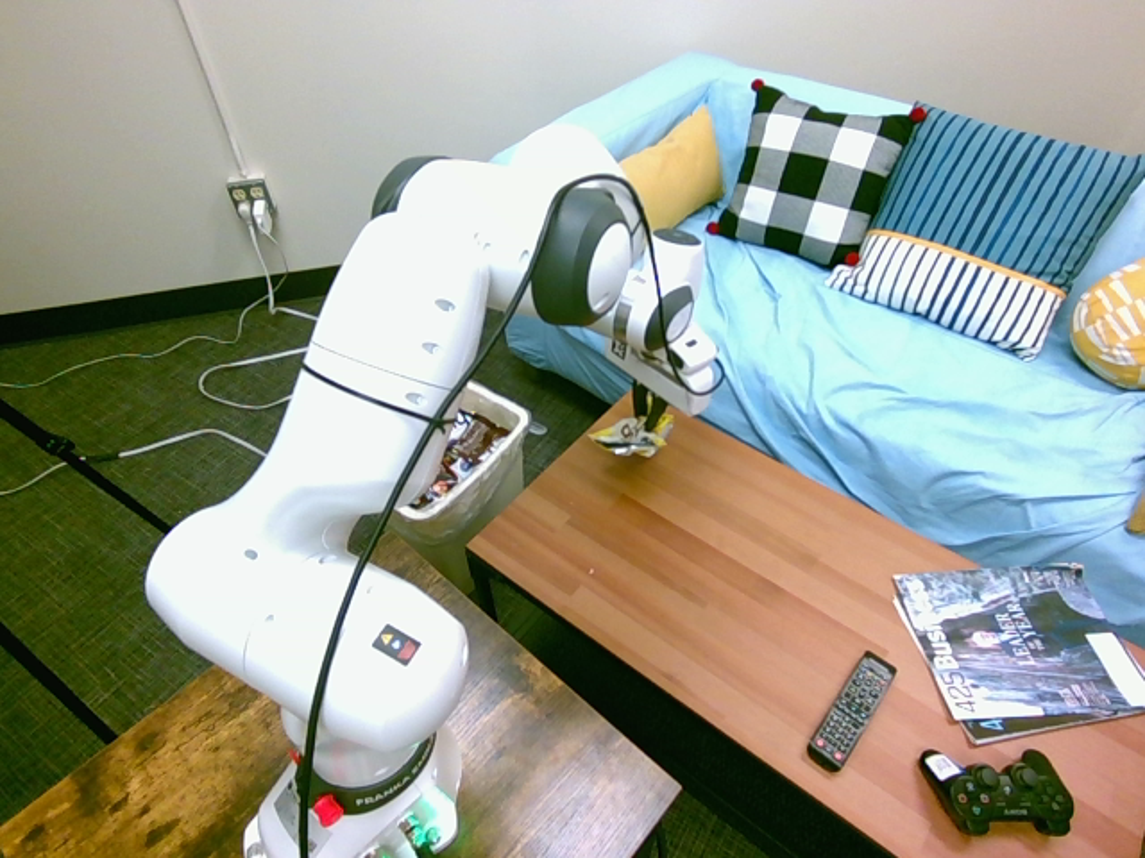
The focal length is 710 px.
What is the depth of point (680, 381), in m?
1.042
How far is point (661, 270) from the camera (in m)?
0.914
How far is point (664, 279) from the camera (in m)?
0.908
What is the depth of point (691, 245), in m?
0.929
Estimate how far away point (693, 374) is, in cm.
101.3
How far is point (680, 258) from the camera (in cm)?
92.4
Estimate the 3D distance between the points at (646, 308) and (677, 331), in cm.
6.1
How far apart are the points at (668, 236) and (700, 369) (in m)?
0.194
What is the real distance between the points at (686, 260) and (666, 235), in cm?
4.5
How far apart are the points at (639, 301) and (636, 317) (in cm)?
2.1
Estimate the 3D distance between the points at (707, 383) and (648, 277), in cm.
20.1
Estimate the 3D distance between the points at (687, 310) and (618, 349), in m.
0.217
